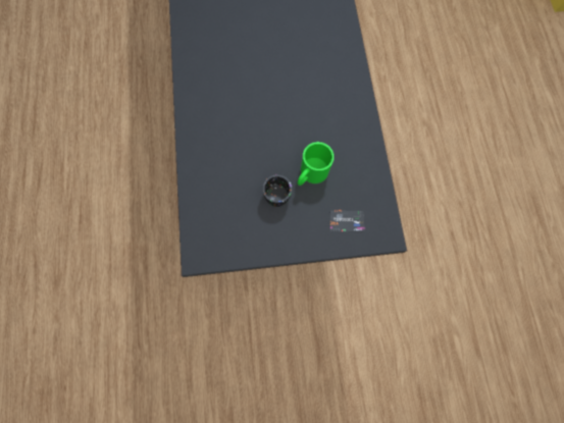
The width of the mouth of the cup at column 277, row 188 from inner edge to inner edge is 63 millimeters.
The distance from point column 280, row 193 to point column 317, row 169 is 125 millimeters.
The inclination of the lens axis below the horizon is 74°.
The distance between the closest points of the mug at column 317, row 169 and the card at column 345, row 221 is 80 millimeters.
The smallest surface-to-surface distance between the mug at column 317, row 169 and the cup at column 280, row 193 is 18 millimeters.
